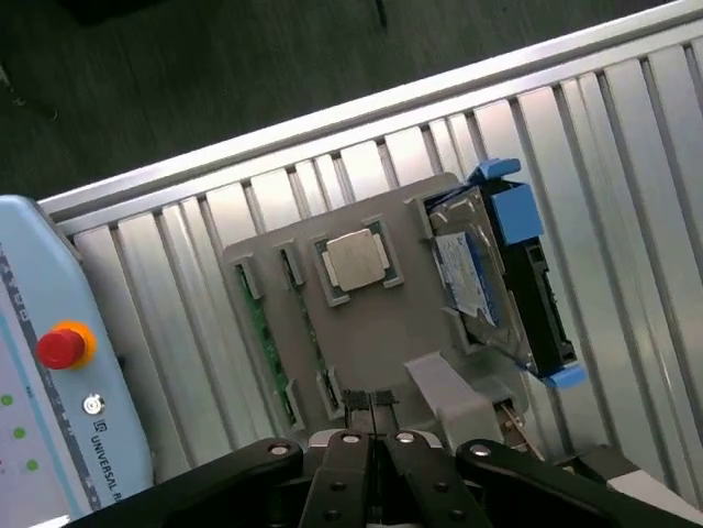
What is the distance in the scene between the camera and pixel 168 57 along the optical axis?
1205 mm

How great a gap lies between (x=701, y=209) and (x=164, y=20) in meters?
1.344

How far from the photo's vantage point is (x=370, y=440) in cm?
11.0

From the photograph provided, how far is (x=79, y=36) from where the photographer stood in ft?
3.945

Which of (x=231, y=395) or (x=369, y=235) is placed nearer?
(x=369, y=235)

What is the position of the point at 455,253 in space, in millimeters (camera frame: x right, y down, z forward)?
(70, -10, 290)

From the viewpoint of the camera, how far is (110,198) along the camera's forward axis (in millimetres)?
367

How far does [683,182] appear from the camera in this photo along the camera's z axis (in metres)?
0.376

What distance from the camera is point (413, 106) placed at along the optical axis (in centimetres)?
37.6

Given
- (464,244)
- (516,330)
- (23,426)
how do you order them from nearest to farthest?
(516,330)
(464,244)
(23,426)

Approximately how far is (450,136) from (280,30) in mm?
1048

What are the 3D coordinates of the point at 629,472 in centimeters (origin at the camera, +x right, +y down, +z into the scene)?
(21.2, 15.4, 32.4)

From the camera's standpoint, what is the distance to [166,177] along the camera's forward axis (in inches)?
14.42

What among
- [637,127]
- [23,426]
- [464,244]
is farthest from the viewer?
[637,127]

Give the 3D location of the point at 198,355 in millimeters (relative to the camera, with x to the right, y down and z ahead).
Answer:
(-131, 75, 371)

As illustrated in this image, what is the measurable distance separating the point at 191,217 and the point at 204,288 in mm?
62

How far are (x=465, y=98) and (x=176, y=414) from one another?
36.9cm

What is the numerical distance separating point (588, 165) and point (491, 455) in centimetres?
35.2

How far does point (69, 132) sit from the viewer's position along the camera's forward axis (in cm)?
119.9

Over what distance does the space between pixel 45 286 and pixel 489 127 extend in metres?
0.380

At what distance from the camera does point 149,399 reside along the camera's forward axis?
371 mm

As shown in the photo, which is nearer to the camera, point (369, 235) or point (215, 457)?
point (369, 235)

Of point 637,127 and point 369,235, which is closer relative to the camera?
point 369,235
